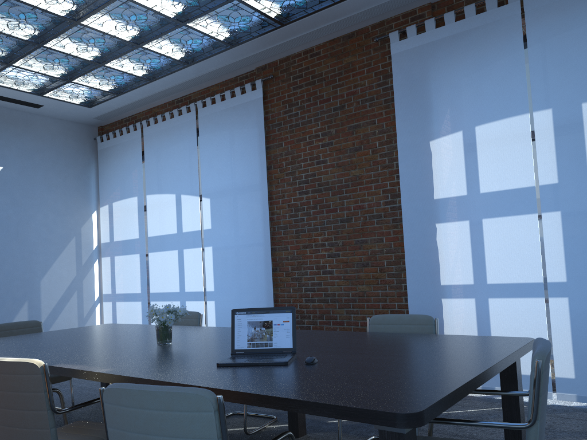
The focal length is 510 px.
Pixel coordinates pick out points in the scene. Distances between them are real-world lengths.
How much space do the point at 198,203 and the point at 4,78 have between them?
9.78 ft

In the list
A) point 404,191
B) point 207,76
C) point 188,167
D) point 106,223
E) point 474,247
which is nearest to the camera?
point 474,247

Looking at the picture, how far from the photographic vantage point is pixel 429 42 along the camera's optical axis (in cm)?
521

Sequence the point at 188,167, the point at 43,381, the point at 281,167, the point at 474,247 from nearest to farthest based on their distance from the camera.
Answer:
the point at 43,381, the point at 474,247, the point at 281,167, the point at 188,167

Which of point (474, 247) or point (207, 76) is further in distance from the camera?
point (207, 76)

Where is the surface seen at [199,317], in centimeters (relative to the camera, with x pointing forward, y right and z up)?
(525, -97, -80)

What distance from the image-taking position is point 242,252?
6730mm

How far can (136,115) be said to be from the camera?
27.3 feet

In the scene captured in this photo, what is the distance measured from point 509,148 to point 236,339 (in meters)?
3.25

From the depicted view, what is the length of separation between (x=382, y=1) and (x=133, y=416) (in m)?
4.82

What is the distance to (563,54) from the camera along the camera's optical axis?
4462 millimetres

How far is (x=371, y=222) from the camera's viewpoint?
18.6 feet

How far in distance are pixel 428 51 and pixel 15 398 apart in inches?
186

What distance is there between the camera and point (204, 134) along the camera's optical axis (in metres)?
7.20

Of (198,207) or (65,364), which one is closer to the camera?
(65,364)

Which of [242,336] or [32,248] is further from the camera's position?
[32,248]

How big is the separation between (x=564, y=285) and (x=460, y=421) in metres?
2.88

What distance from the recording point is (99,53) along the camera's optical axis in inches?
240

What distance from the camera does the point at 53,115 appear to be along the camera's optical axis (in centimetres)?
820

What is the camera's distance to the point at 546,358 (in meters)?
2.03

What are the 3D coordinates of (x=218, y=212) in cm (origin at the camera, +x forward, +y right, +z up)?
(702, -104, 39)

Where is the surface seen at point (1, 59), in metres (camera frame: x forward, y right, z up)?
(6.11, -3.51, 2.17)

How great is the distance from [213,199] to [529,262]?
164 inches
